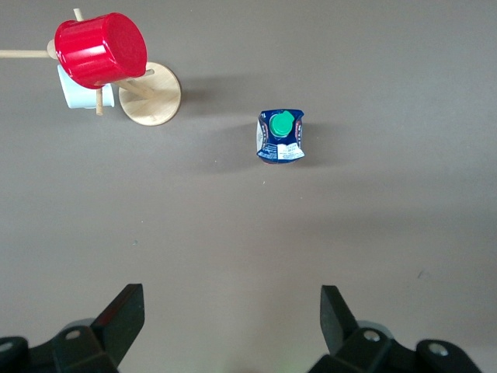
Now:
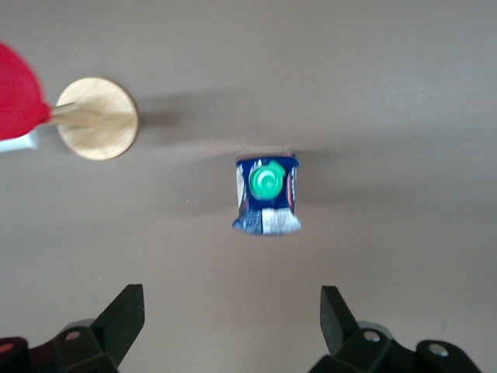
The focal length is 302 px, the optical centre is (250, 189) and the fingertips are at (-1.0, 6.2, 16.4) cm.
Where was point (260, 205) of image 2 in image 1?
[276, 140]
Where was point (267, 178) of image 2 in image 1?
[282, 121]
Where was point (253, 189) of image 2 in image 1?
[272, 128]
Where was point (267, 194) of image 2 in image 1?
[281, 132]
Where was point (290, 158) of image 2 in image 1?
[297, 110]
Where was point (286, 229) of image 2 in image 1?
[294, 157]
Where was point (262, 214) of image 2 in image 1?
[277, 147]
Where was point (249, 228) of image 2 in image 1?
[268, 155]
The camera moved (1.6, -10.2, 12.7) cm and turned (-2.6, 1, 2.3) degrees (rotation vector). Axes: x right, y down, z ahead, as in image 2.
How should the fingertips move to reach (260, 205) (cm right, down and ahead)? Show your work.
Same point in image 1: (276, 140)
Lens distortion: small
Corrected for the turn = (276, 140) rotated by (2.6, -1, -2.3) degrees = (269, 125)
Disparity in y = 125 - 205 = -80 px
Pixels from centre = 125 - 189 = -64 px
Depth = (focal length · move down - pixels from centre · move ahead) / disparity = (302 · (-10.2) - (-64) · 12.7) / (-80) = (-3080.4 - (-812.8)) / (-80) = -2267.6 / (-80) = 28.3 cm
Right of the camera = (x - centre x) · depth / focal length = (260 - 250) · 28.3 / 302 = 0.9 cm
Down from the camera = (y - centre y) · depth / focal length = (205 - 189) · 28.3 / 302 = 1.5 cm
From the fingertips = (right, down, depth) - fingertips = (0.9, 1.5, 28.3) - (-1.0, 6.2, 16.4) = (1.9, -4.7, 11.9) cm
Between the fingers? no
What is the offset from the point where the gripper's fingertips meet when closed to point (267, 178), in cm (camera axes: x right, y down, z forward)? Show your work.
Same point in image 1: (282, 121)
Lens distortion: small
Corrected for the turn = (282, 121) rotated by (2.6, -1, -2.3) degrees = (274, 105)
Disparity in y = 105 - 178 = -73 px
Pixels from centre = 105 - 189 = -84 px
Depth = (focal length · move down - pixels from centre · move ahead) / disparity = (302 · (-10.2) - (-84) · 12.7) / (-73) = (-3080.4 - (-1066.8)) / (-73) = -2013.6 / (-73) = 27.6 cm
Right of the camera = (x - centre x) · depth / focal length = (267 - 250) · 27.6 / 302 = 1.6 cm
Down from the camera = (y - centre y) · depth / focal length = (178 - 189) · 27.6 / 302 = -1.0 cm
From the fingertips = (right, down, depth) - fingertips = (1.6, -1.0, 27.6) - (-1.0, 6.2, 16.4) = (2.6, -7.2, 11.2) cm
Between the fingers? no
